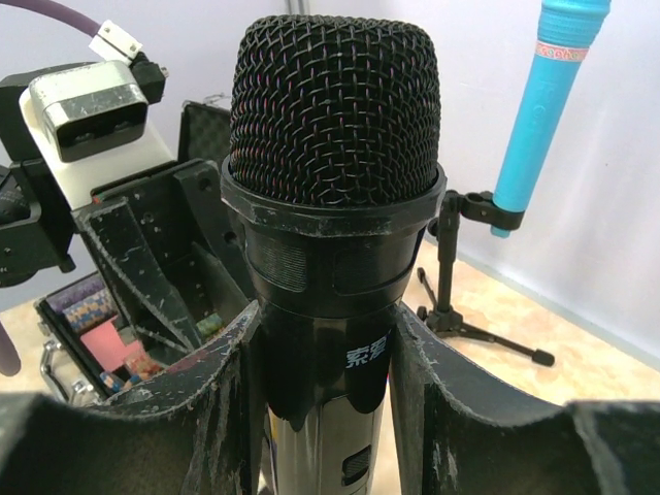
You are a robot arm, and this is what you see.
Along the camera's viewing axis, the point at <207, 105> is 621mm out.
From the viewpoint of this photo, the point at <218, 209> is 244mm away.
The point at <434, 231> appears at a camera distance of 463mm.
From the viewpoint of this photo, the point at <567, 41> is 313mm away.
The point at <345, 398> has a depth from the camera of 116mm.
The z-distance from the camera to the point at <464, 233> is 681mm.
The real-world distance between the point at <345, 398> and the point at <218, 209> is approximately 156mm.
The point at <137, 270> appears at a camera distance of 220mm.
